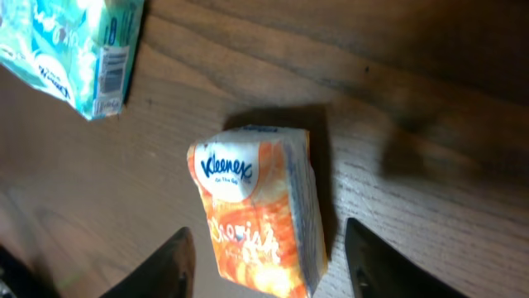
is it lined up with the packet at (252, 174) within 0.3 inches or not no
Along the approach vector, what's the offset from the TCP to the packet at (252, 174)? 1.7 centimeters
